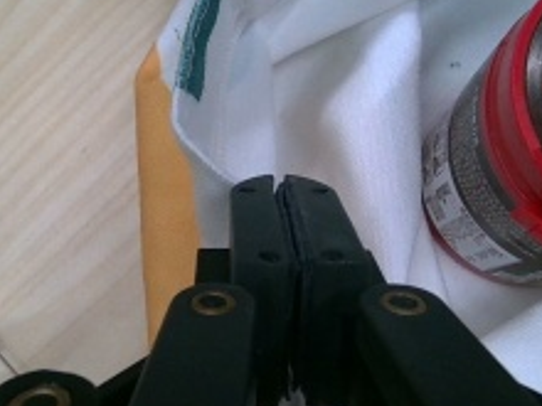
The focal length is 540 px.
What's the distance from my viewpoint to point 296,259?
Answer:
87 mm
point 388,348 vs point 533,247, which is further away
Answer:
point 533,247
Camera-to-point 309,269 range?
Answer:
82 mm
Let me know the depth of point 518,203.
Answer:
114 mm
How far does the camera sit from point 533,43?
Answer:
110 mm
